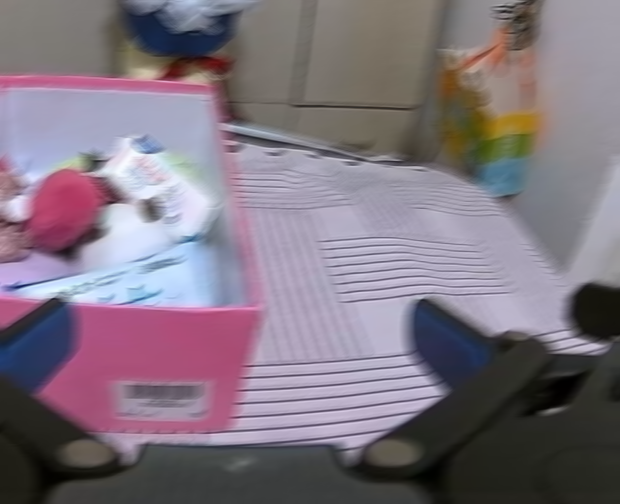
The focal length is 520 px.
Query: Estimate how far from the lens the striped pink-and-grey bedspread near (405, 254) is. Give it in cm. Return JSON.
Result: {"estimate_cm": 49.2}
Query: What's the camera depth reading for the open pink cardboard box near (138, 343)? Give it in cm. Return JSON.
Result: {"estimate_cm": 23.5}
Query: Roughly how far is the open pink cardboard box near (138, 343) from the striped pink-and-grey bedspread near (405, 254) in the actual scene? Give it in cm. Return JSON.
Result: {"estimate_cm": 31.1}
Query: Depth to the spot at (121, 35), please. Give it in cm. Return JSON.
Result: {"estimate_cm": 97.1}
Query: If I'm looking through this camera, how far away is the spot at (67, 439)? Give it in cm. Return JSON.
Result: {"estimate_cm": 6.0}
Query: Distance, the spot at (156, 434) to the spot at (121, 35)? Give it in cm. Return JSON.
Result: {"estimate_cm": 93.4}
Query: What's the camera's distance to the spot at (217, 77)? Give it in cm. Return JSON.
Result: {"estimate_cm": 89.3}
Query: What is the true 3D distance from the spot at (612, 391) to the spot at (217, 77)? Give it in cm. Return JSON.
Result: {"estimate_cm": 91.1}
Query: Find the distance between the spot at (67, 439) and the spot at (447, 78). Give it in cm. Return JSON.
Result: {"estimate_cm": 106.0}
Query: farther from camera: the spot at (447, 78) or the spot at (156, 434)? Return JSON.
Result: {"estimate": "spot at (447, 78)"}
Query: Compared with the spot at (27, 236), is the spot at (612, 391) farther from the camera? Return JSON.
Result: {"estimate": false}
